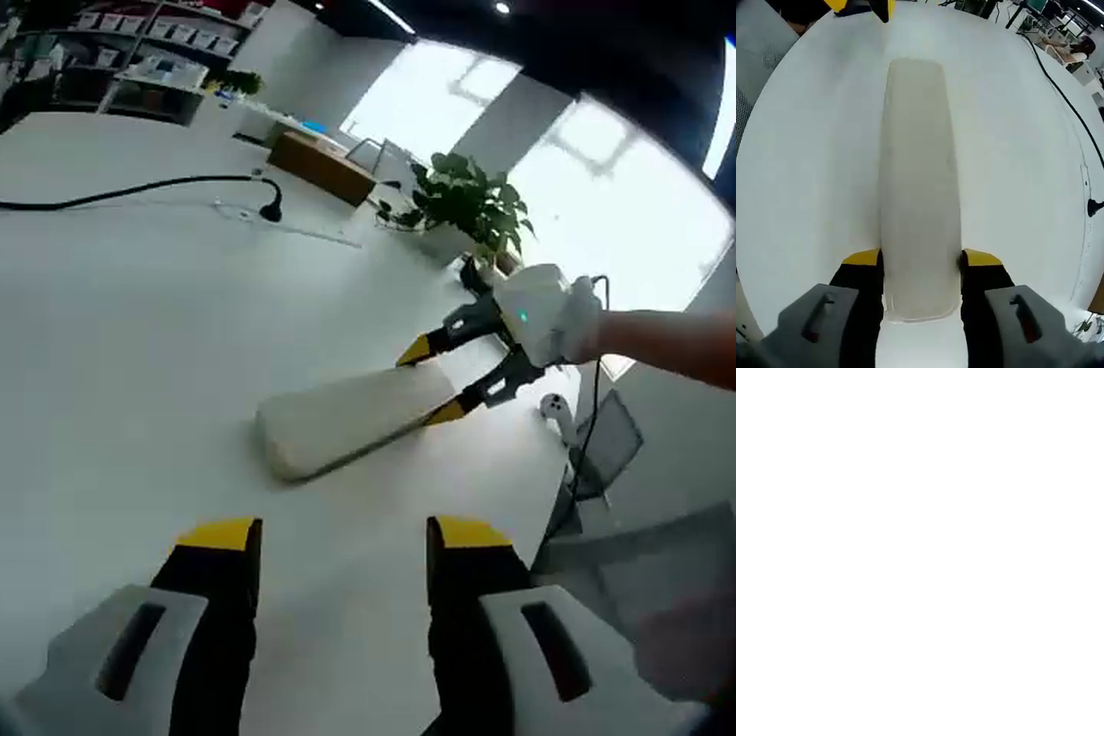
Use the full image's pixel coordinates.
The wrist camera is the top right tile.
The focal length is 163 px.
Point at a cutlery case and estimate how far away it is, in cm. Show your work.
Position in the image: (920, 176)
Edges: (880, 191), (958, 189)
Size in pixels = √((958 − 880)² + (191 − 189)²) = 78 px
True size ≈ 5.6 cm
Depth = focal length × true size ÷ size in pixels = 163 × 5.6 ÷ 78 = 11.7 cm
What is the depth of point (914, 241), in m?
0.101
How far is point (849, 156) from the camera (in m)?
0.134
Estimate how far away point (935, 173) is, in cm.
11.6
